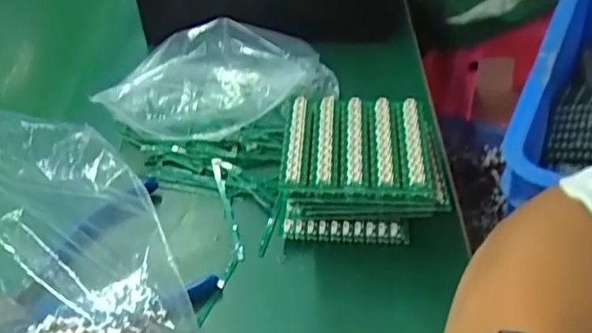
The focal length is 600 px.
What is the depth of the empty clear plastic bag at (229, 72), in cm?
46.3
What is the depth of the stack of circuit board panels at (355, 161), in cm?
39.2
